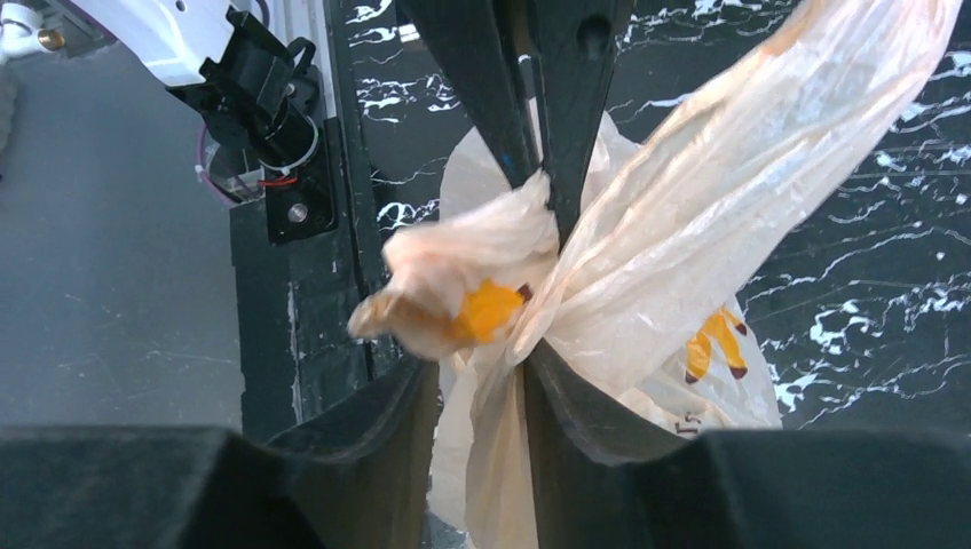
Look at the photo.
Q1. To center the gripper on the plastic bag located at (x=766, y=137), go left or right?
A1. Right

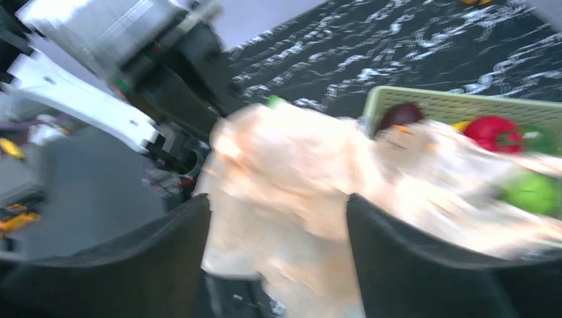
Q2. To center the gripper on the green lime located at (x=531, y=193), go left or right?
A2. Right

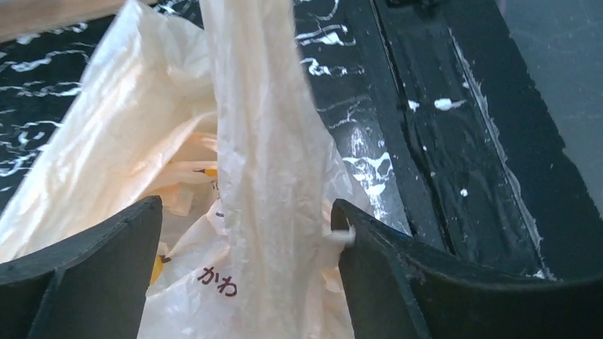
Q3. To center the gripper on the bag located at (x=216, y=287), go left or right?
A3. Left

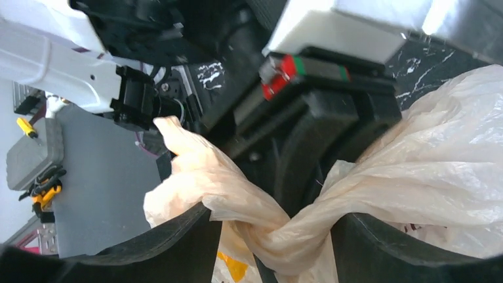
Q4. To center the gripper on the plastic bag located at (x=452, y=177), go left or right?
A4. Right

